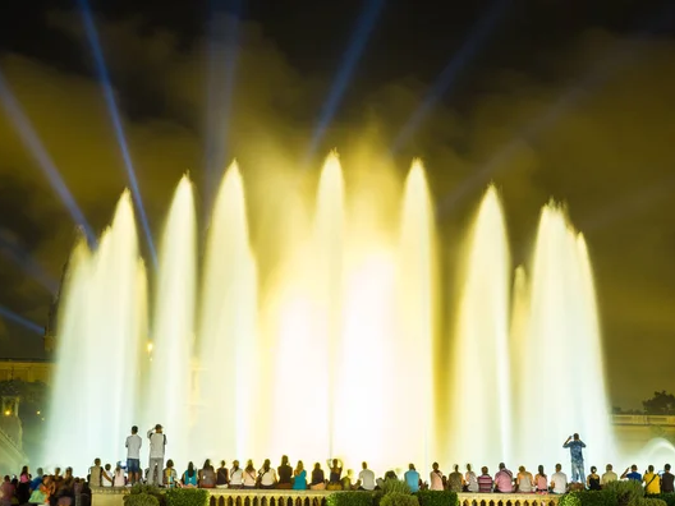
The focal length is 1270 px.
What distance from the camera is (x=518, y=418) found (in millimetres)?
50718

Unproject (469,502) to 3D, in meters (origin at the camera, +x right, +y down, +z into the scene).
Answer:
(3.28, 6.19, 31.50)

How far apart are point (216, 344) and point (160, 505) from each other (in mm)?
22467

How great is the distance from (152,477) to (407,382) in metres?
16.9

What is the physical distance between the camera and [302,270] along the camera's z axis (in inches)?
1912

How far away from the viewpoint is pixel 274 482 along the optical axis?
32.5m

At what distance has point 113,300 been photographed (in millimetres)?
53108

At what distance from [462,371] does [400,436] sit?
5.35 metres

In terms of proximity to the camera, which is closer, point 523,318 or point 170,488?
point 170,488

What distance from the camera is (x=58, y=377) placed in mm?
59211

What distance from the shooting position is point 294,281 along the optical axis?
48335 mm

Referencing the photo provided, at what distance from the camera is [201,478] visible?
3171 centimetres

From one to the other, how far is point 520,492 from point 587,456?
1842cm

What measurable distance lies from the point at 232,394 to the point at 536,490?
73.3ft

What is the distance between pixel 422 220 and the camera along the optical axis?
49612mm

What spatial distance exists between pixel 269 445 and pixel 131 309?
942cm

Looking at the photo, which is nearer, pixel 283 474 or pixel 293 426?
pixel 283 474

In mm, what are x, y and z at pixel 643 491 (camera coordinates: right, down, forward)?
(7168, 5582, 29796)

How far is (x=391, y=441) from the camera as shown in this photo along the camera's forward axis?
151 ft

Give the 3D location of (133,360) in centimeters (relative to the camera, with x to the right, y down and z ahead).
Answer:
(-884, 468, 5505)

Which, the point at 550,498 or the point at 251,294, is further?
the point at 251,294
